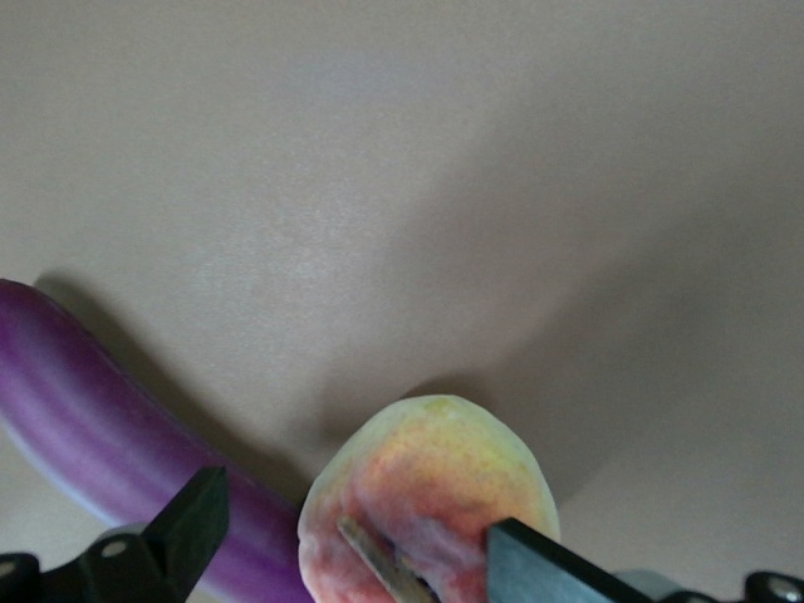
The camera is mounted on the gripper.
- how much to nudge the hand left or right for the eggplant at [112, 441]
Report lengths in inches.
- 4 inches to the left
- Lateral offset direction of the peach at [427, 495] relative to the TCP: left or right?
- Right
